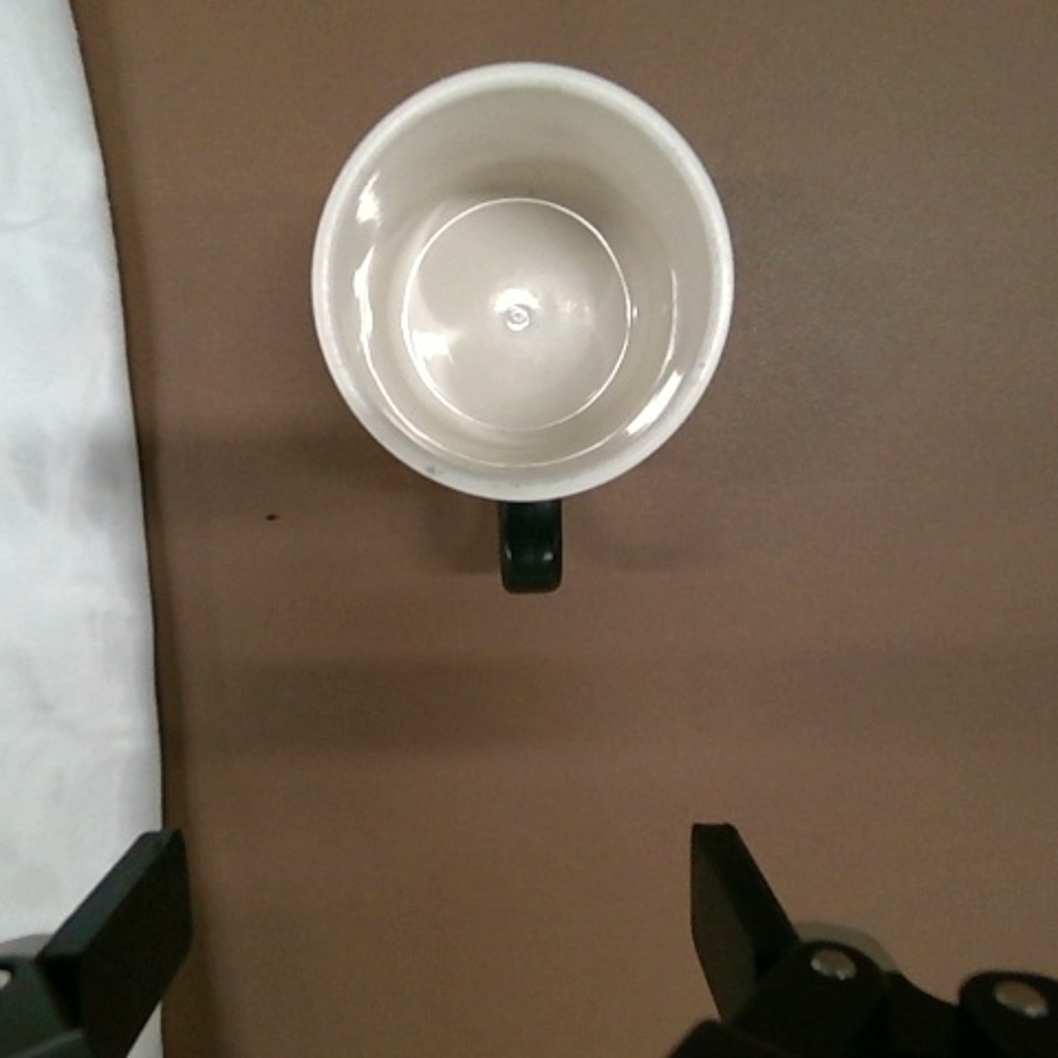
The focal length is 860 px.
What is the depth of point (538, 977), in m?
0.310
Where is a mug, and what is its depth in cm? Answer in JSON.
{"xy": [523, 274], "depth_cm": 25.6}
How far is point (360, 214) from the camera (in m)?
0.205
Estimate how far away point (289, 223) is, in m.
0.273
